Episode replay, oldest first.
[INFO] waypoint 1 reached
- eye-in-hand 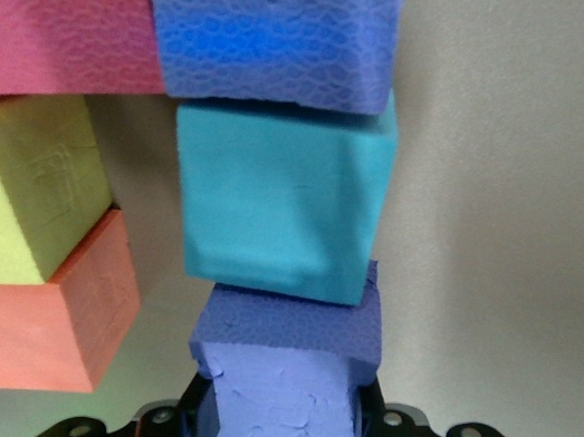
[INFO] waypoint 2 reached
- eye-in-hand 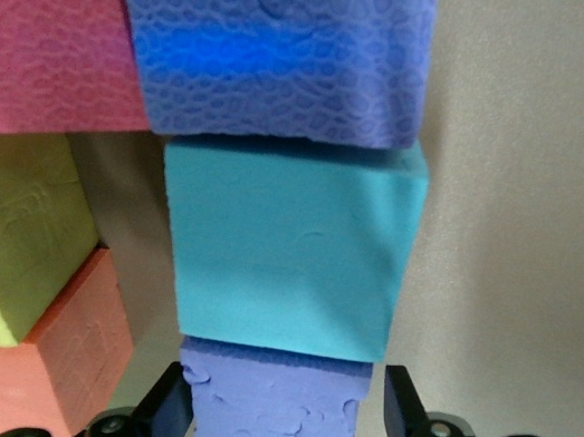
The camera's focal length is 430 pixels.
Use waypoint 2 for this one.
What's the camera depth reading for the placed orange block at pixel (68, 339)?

16.1cm

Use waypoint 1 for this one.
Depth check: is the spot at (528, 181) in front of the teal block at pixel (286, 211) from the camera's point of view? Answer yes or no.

no

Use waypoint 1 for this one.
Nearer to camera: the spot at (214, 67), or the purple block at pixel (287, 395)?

the spot at (214, 67)

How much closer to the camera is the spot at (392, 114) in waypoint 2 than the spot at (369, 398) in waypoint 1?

4.1cm

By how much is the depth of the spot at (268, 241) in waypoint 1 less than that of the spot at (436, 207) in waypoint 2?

2.2cm

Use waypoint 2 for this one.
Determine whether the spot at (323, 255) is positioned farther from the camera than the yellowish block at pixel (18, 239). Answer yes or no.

no

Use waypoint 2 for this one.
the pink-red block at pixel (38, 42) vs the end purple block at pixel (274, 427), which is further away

the end purple block

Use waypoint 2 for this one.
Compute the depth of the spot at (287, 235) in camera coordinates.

10.7cm

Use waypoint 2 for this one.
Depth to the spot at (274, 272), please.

11.3cm

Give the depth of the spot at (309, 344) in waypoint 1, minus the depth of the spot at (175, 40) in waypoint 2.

4.9cm

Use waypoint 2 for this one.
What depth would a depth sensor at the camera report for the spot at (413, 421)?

11.5cm

